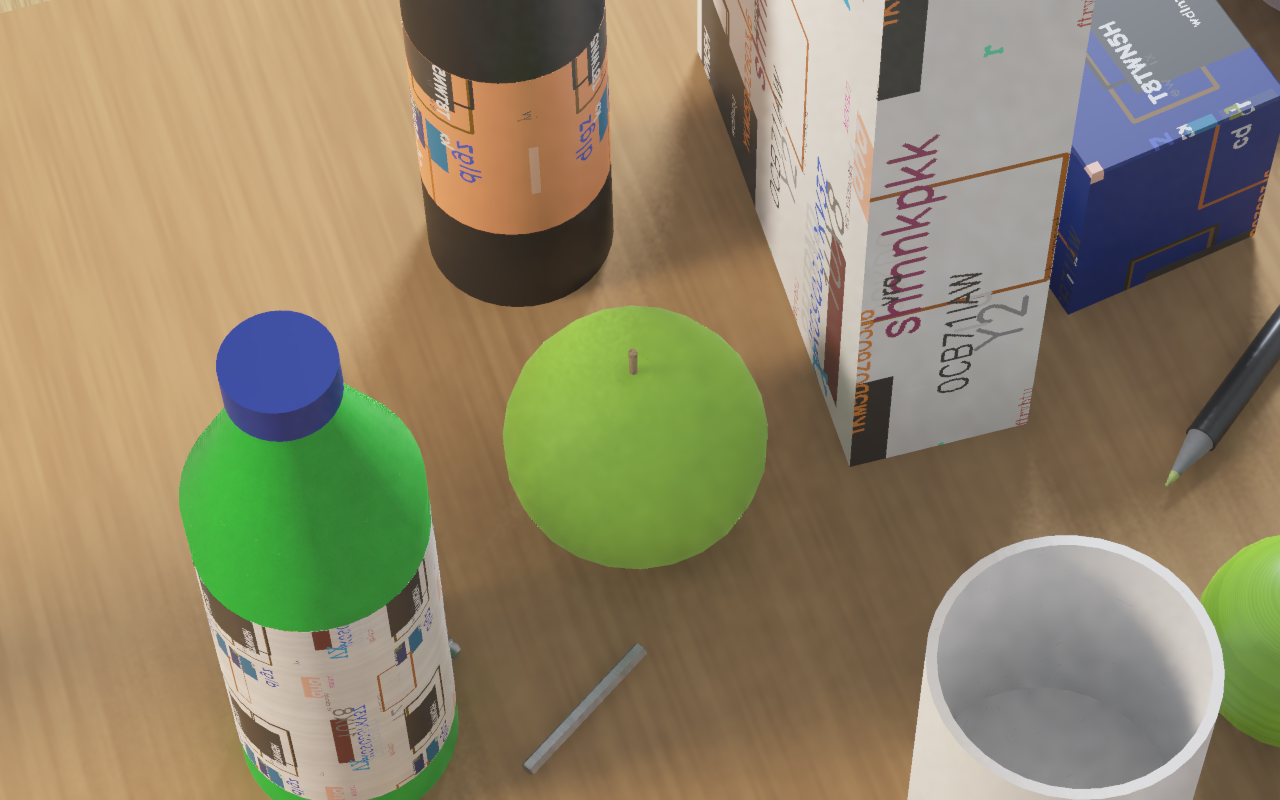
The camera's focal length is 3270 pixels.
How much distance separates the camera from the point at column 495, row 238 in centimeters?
Measured from the camera, the point at column 495, row 238 is 100.8 cm away.
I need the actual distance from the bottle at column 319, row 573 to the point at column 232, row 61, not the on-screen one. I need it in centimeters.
The vector from the bottle at column 319, row 573 to the point at column 232, row 61 has a length of 31.6 cm.
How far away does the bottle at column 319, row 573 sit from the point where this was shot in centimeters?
The camera sees the bottle at column 319, row 573 at a depth of 82.5 cm.
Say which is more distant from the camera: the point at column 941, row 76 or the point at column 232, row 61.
Comparing how far the point at column 941, row 76 and the point at column 232, row 61 are from the camera, the farther is the point at column 232, row 61.
